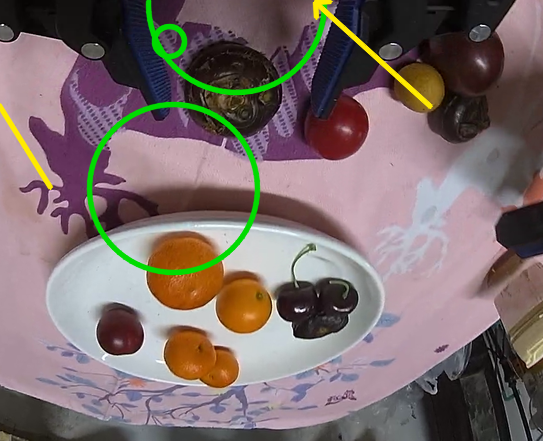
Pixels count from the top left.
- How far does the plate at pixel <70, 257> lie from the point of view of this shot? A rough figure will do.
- 146 mm
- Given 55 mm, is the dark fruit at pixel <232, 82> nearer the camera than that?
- nope
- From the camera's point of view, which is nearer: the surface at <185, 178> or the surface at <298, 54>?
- the surface at <298, 54>
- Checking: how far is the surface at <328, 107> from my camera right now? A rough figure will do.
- 107 mm
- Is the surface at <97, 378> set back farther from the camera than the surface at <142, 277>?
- yep
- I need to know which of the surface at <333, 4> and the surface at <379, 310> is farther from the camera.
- the surface at <379, 310>
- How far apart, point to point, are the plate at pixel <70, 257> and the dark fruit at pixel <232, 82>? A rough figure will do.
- 123 mm
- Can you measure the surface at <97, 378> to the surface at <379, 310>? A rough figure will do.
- 362 mm
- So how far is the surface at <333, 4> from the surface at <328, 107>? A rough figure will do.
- 56 mm
